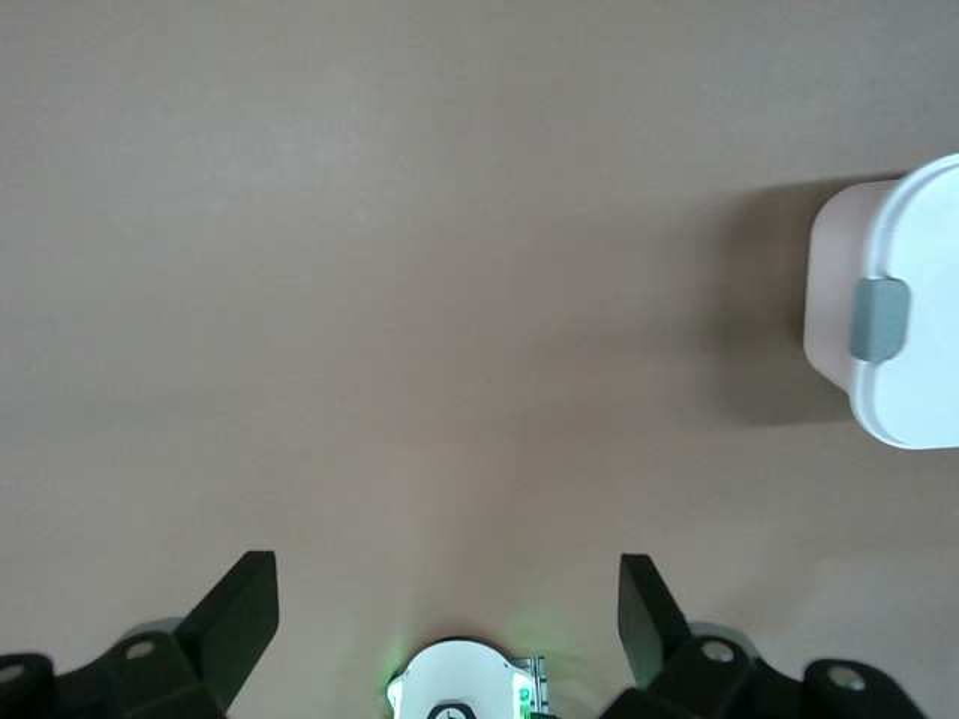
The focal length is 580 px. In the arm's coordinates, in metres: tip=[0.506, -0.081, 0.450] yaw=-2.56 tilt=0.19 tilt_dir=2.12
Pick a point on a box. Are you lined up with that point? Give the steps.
Box: at (901, 309)
Going straight down, the gripper lands at: (476, 307)
Gap right in the image ≈ 0.331 m
Gap up in the image ≈ 0.021 m
Image right, in the arm's axes = (cos(yaw), sin(yaw)) = (cos(-2.56), sin(-2.56)) = (-0.836, -0.549)
Image up, in the arm's axes = (-sin(yaw), cos(yaw)) = (0.549, -0.836)
Move = gap right · image right + gap up · image up = 0.331 · (-0.836, -0.549) + 0.021 · (0.549, -0.836) = (-0.265, -0.199) m
Goal = tip + move = (0.506, -0.081) + (-0.265, -0.199) = (0.241, -0.280) m
Distance to move = √((-0.265)² + (-0.199)²) = 0.331 m
Lined up (within 0.02 m)? 0.331 ≥ 0.02, so no
